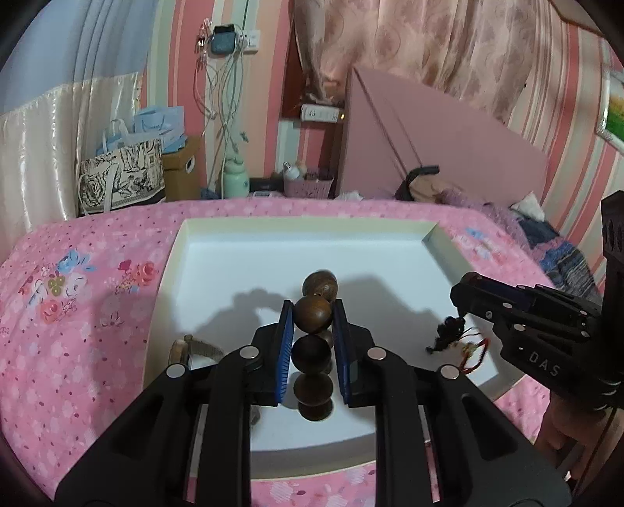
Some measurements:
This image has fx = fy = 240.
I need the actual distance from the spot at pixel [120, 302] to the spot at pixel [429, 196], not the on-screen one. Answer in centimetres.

102.8 cm

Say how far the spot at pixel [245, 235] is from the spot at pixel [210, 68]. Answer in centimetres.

78.4 cm

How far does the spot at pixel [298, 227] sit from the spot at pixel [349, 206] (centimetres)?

11.4 cm

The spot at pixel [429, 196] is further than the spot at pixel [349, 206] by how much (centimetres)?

54.6 cm

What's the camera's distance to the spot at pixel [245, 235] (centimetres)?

26.6 cm

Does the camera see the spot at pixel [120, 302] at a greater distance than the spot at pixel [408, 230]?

No

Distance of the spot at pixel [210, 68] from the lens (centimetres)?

62.9 cm

